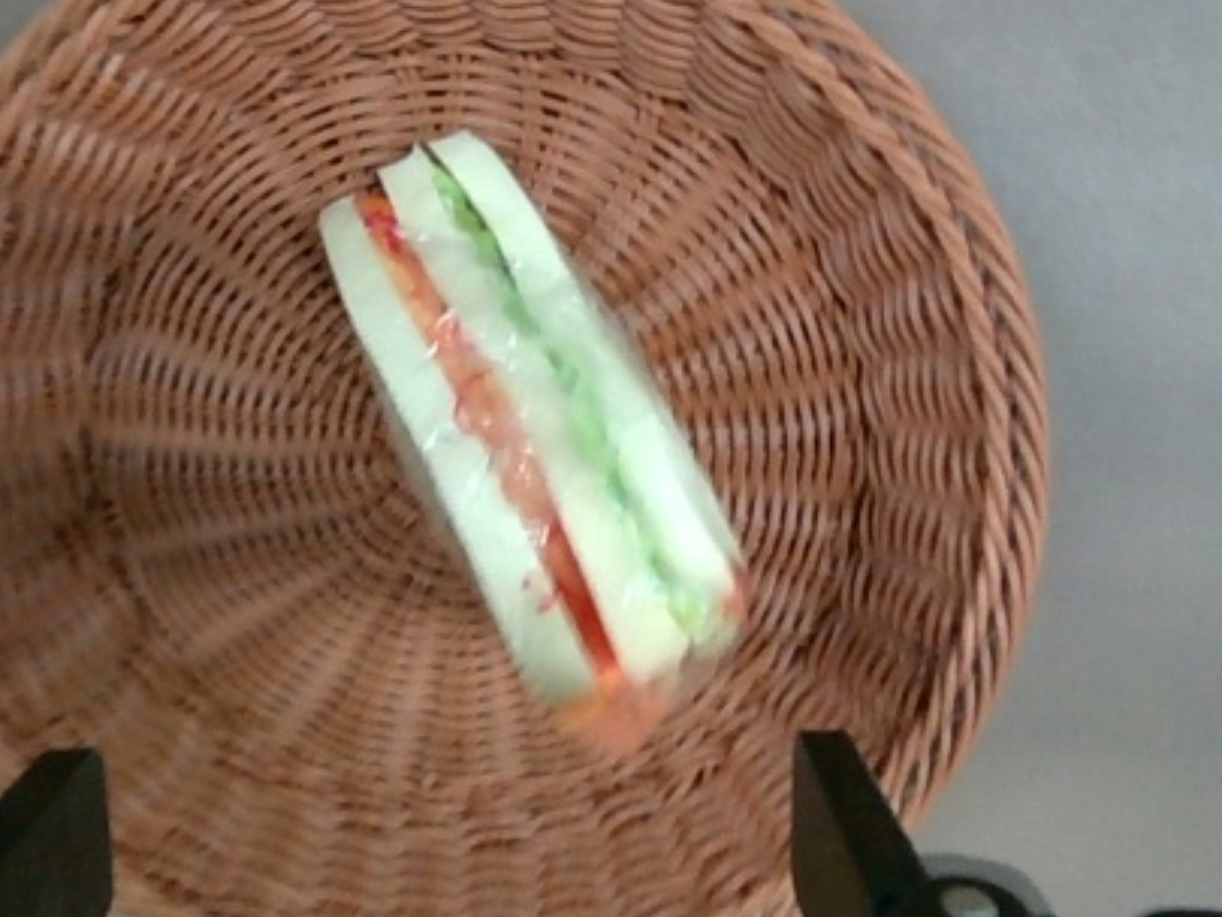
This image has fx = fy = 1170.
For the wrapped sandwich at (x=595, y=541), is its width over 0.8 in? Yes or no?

Yes.

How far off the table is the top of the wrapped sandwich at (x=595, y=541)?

Approximately 5.1 in.

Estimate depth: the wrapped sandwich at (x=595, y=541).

Approximately 8.7 in.

